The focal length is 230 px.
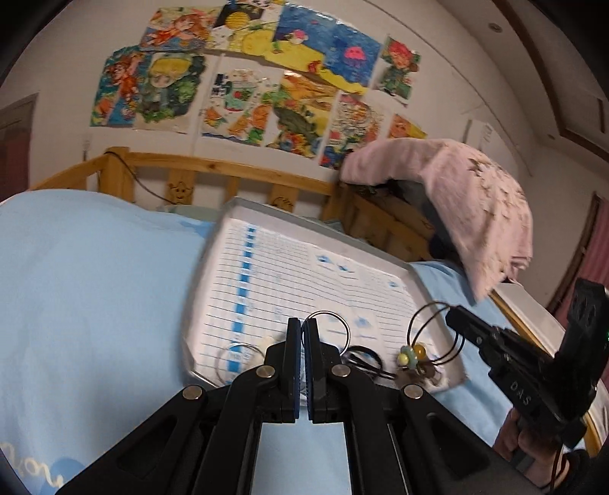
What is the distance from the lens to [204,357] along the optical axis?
0.168 m

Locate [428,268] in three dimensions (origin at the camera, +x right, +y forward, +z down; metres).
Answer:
(0.291, 0.478, 0.007)

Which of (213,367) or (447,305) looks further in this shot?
(447,305)

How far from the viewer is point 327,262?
34.1 centimetres

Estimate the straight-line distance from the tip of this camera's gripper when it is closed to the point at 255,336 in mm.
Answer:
87

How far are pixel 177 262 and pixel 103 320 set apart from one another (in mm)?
96

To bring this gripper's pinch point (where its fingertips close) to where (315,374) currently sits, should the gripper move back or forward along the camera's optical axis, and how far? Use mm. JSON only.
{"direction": "back", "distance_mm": 56}

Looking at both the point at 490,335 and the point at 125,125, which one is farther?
the point at 125,125

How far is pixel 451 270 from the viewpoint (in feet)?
1.537

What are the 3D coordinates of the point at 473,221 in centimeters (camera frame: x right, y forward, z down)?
(41.1, 44.1, -10.3)

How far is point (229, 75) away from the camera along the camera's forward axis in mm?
669

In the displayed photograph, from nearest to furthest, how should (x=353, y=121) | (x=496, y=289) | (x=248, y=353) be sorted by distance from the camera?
(x=248, y=353), (x=496, y=289), (x=353, y=121)

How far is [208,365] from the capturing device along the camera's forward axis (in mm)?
165

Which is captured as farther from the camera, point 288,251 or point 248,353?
point 288,251

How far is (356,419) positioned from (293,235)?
306 millimetres

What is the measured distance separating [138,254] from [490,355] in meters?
0.300

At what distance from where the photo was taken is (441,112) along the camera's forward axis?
980mm

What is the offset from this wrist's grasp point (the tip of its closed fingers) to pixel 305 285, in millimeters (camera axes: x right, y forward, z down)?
(6, 150, -10)

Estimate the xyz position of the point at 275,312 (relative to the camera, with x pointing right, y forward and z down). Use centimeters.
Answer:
(-2.5, 23.0, 4.7)

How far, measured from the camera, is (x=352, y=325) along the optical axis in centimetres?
26.7

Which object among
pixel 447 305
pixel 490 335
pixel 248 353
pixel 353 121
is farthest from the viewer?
pixel 353 121

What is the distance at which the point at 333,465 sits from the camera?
14.1cm

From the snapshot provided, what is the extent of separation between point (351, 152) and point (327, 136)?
0.141 meters

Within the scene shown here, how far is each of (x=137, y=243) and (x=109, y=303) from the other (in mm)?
71

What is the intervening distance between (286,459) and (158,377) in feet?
0.377

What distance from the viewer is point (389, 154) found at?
721mm

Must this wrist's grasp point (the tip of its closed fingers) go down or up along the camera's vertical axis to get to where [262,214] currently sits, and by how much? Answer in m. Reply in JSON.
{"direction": "up", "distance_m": 0.107}
